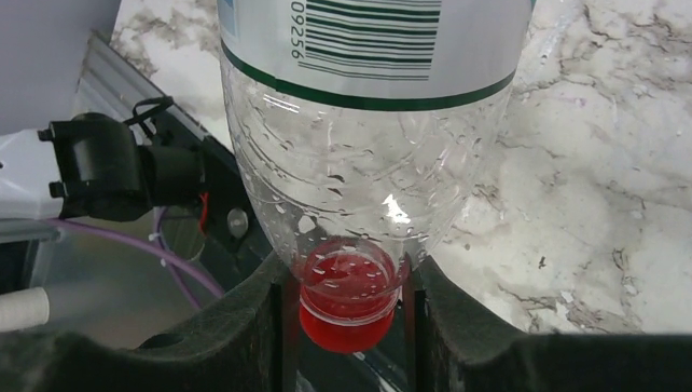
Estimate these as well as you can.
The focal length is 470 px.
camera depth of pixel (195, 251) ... 52.8 centimeters
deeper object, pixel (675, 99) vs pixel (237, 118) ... pixel (675, 99)
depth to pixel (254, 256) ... 46.9 centimeters
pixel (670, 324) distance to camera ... 26.1 centimeters
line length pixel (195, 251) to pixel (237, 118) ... 46.8 centimeters
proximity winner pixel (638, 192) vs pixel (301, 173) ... pixel (301, 173)
